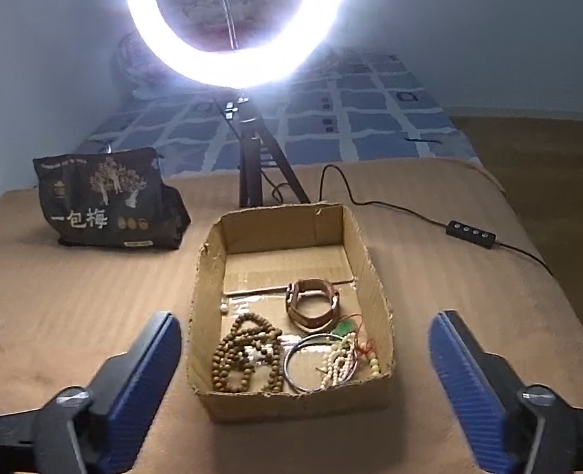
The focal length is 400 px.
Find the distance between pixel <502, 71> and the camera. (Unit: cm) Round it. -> Its depth is about 155 centimeters.
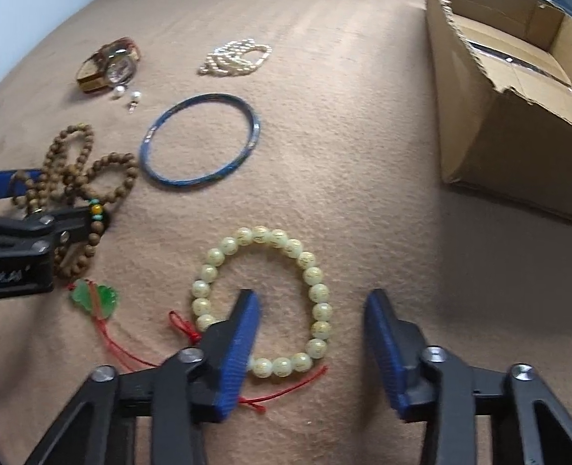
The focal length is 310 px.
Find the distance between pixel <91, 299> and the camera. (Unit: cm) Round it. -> Its depth is about 13 centimeters.
